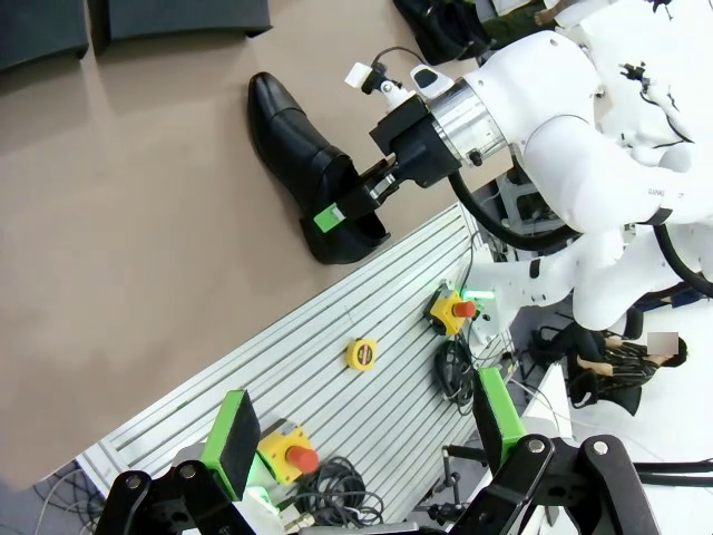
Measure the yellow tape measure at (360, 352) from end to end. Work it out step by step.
Real size ≈ 5.9 cm
Edge pixels: (359, 370), (362, 339)
Size in pixels = sqrt((362 - 359)^2 + (370 - 339)^2) = 31 px
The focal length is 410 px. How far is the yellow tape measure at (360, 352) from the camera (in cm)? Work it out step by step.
Distance from the camera = focal length * real size / size in pixels = 410 * 5.9 / 31 = 78.0 cm
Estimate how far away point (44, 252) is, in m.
0.32
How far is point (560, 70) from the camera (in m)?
0.33
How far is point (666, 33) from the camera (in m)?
2.07
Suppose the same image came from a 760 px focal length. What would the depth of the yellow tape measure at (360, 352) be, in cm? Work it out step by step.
Distance from the camera = focal length * real size / size in pixels = 760 * 5.9 / 31 = 144.6 cm
